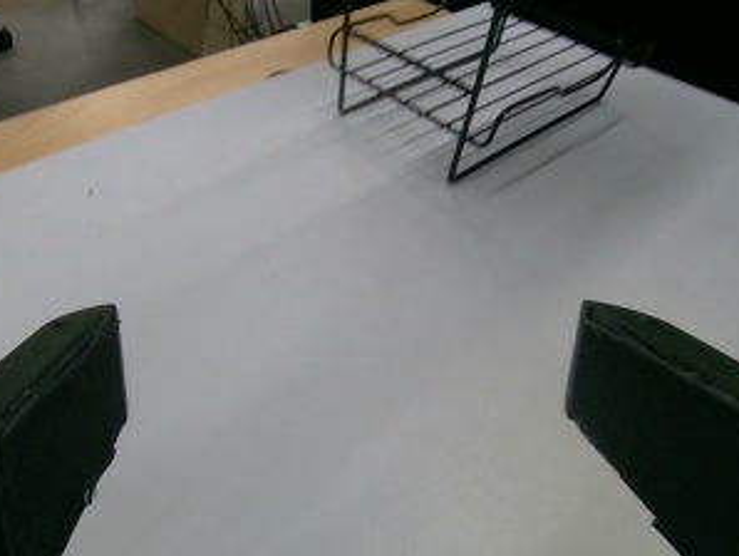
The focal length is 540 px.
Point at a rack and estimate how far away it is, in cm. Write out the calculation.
Location: (499, 78)
Edges: (340, 90), (606, 90)
Size in pixels = 606 − 340 = 266 px
True size ≈ 22.5 cm
Distance from the camera = focal length × true size ÷ size in pixels = 540 × 22.5 ÷ 266 = 45.7 cm
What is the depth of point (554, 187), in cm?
35.4
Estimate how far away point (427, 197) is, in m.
0.34
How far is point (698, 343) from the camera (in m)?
0.08
